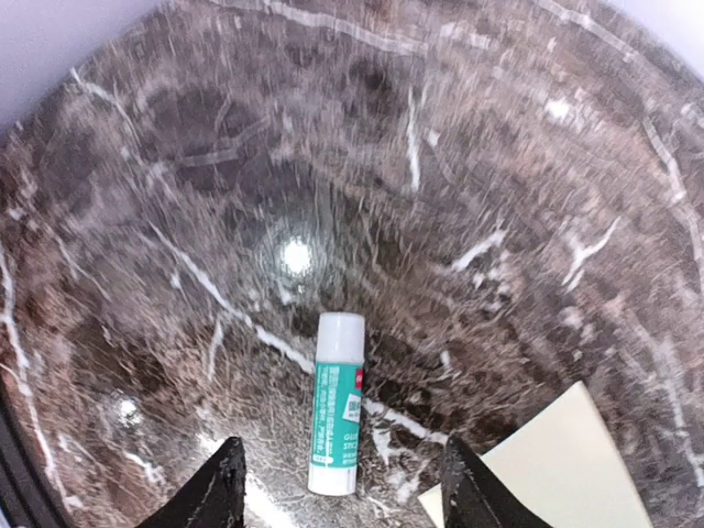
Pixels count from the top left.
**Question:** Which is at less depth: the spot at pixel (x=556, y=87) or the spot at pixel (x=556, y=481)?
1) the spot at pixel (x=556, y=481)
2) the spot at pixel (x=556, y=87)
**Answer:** 1) the spot at pixel (x=556, y=481)

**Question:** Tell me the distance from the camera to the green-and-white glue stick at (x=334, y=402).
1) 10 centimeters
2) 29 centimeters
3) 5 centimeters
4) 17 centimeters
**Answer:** 4) 17 centimeters

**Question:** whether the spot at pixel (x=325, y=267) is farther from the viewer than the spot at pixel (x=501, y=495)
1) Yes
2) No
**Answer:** 1) Yes

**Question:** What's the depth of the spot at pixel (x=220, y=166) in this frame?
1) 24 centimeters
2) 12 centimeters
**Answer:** 1) 24 centimeters

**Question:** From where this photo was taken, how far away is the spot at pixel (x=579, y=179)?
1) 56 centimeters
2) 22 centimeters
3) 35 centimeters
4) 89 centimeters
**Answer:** 2) 22 centimeters

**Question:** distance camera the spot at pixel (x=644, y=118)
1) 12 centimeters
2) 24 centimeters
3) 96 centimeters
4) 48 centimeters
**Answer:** 2) 24 centimeters

